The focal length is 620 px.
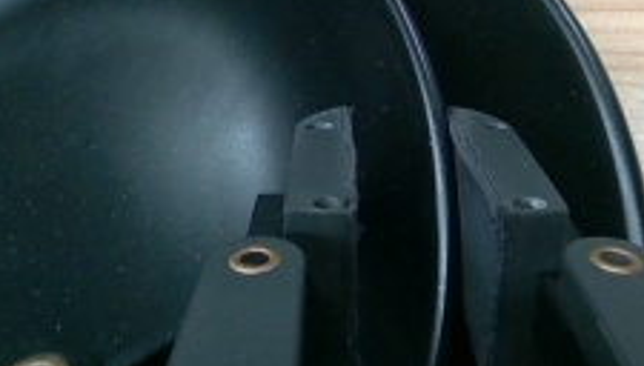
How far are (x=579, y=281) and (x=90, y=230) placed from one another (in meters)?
0.139

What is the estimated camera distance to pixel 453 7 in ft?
0.411

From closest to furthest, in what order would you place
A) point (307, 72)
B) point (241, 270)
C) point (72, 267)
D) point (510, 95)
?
point (241, 270) < point (510, 95) < point (307, 72) < point (72, 267)

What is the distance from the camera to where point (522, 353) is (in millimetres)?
76

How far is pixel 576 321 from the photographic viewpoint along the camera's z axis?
0.063 metres

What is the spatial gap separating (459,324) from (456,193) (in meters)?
0.018

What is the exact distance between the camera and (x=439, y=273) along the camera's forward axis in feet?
0.277

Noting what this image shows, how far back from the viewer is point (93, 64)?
186 mm

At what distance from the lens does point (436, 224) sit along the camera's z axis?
0.286ft

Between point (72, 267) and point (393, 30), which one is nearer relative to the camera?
point (393, 30)

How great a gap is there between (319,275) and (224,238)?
0.075 m

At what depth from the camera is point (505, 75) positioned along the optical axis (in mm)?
110

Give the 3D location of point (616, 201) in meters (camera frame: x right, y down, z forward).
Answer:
(0.042, 0.003, 0.087)

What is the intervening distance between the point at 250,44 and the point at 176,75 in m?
0.026

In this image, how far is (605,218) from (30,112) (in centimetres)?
16.7

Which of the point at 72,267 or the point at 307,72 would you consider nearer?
the point at 307,72

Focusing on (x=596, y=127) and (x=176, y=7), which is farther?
(x=176, y=7)

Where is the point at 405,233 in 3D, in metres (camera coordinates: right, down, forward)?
(0.012, 0.007, 0.093)

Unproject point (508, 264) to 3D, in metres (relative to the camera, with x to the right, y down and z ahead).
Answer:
(0.022, 0.009, 0.073)

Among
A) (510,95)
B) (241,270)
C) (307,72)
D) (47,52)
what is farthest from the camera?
(47,52)

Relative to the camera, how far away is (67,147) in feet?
0.599

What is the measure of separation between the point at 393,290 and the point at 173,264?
0.253 feet

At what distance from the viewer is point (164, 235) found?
0.159m
